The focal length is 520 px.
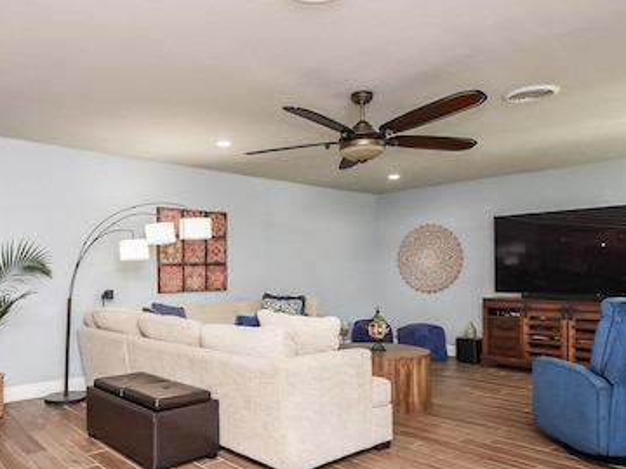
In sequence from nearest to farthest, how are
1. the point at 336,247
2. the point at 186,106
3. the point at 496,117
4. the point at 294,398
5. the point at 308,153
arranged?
the point at 294,398
the point at 186,106
the point at 496,117
the point at 308,153
the point at 336,247

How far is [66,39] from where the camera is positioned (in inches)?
108

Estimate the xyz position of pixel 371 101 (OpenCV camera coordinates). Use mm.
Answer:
(398, -970, 4043)

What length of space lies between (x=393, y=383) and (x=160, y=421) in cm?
227

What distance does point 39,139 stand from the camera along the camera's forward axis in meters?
4.74

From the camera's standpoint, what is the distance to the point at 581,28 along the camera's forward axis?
10.1 feet

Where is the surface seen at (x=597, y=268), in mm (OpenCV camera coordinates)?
(3208, 420, 6586)

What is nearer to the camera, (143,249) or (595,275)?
(143,249)

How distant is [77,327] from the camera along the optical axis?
16.4 ft

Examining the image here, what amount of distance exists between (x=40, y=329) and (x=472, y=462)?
13.0 feet

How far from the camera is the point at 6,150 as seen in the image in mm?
4616

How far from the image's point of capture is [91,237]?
520cm

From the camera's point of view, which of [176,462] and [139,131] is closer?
[176,462]

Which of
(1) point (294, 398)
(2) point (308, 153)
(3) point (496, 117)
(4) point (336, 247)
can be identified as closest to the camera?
(1) point (294, 398)

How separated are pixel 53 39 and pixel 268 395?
233 centimetres

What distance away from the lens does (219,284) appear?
6473 mm

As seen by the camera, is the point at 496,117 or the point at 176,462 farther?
the point at 496,117

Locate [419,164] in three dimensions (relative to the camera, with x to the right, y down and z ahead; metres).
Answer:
(1.21, -0.81, 6.50)

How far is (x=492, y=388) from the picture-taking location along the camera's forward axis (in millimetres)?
5665

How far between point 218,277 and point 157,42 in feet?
13.0

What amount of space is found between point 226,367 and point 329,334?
69 cm

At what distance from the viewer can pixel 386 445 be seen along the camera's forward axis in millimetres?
3609

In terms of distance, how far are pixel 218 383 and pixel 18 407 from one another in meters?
2.30
